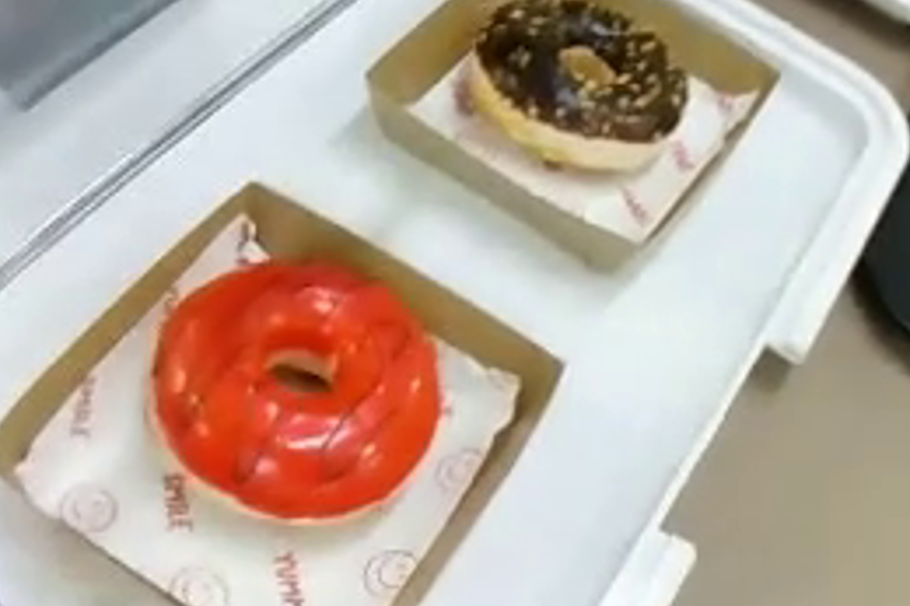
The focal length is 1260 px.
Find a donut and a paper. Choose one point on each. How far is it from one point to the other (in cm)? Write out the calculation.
Donut: at (299, 401), depth ≈ 38.2 cm
Paper: at (306, 593), depth ≈ 37.9 cm
Difference in the image plane ≈ 6.0 cm
Depth difference = 38.2 − 37.9 = 0.3 cm
Distance = √(difference in the image plane² + depth difference²) = √(6.0² + 0.3²) = 6.0 cm
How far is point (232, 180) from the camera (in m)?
0.472
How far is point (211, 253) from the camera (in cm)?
42.7
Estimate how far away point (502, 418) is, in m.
0.431
